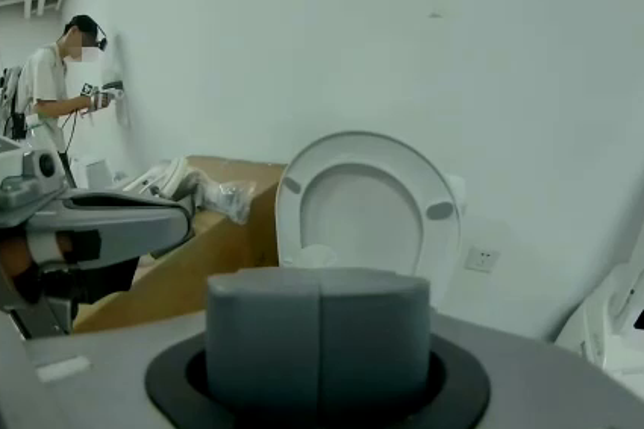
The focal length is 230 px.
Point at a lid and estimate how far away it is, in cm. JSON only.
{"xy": [358, 197], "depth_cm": 39.6}
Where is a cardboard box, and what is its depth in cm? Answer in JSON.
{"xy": [170, 284], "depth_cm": 37.0}
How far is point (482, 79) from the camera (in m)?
0.393
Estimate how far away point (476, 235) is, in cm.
53.7
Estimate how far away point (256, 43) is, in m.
0.591
